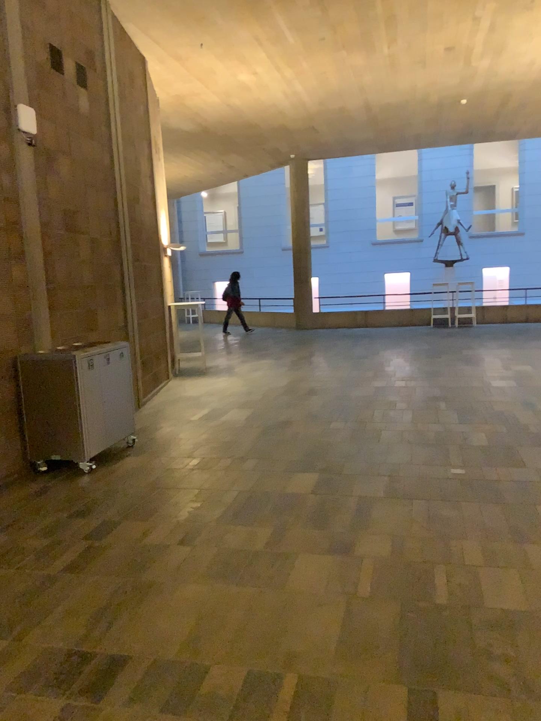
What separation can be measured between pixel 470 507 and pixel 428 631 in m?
1.44

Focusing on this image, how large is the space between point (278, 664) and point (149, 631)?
632mm

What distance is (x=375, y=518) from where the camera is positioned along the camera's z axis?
3756mm

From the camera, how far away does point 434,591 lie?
2.88 metres

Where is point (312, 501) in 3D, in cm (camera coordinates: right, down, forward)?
(30, 101, 407)

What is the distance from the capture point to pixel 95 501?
4.27 meters

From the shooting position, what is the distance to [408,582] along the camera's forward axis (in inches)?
117

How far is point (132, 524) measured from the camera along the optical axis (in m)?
3.84

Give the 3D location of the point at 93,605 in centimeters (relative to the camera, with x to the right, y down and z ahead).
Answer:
(-85, 122, 288)

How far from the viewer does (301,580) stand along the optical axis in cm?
305

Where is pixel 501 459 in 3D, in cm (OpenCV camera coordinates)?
(181, 83, 465)

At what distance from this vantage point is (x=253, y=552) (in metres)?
3.38

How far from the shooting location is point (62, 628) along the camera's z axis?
8.89 ft

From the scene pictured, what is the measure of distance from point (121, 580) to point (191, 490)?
129cm

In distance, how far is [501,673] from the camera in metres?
2.28
